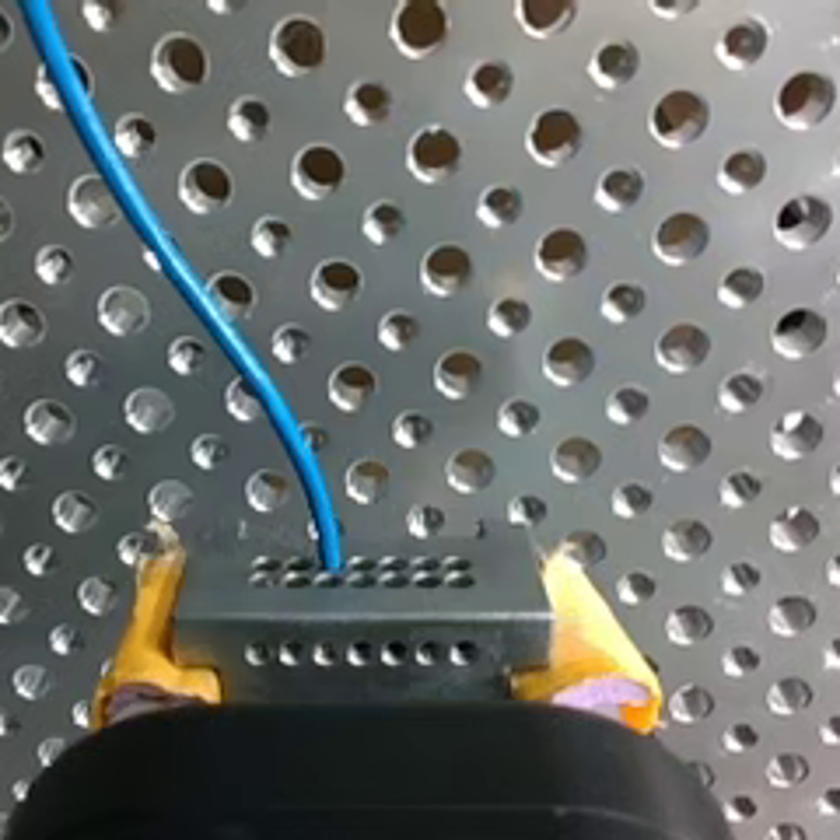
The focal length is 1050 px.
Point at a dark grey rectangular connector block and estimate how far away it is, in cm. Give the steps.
Location: (407, 628)
Edges: (176, 623), (546, 615)
Size in pixels = √((546 − 176)² + (623 − 615)²) = 370 px
Physical size ≈ 4.3 cm
Distance from the camera = focal length × physical size / size in pixels = 1050 × 4.3 / 370 = 12.2 cm
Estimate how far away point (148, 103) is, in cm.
17.9
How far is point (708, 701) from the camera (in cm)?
22.7
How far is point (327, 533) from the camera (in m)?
0.13
